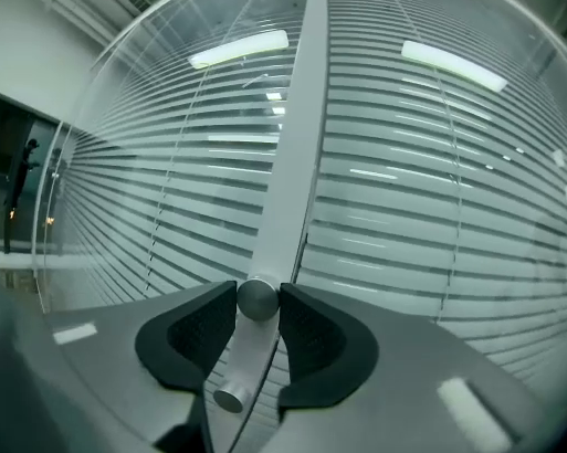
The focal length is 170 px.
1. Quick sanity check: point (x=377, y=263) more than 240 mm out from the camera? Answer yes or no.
no
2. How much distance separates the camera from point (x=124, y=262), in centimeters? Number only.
20.1
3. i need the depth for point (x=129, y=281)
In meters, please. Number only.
0.196
